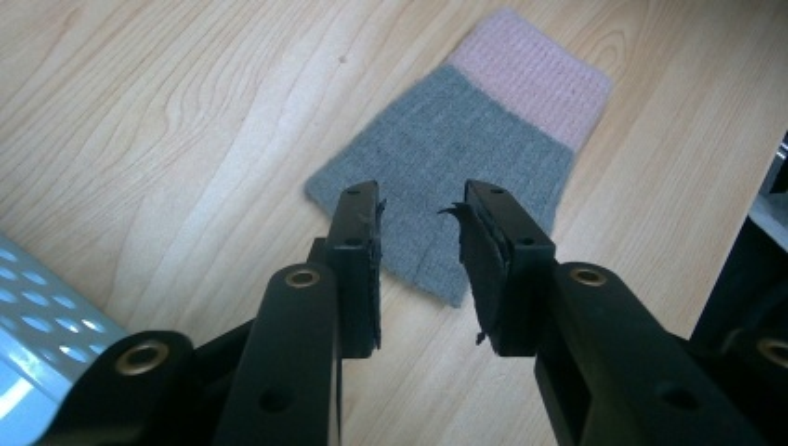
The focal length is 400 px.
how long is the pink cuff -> 8.8 cm
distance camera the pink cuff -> 22.9 cm
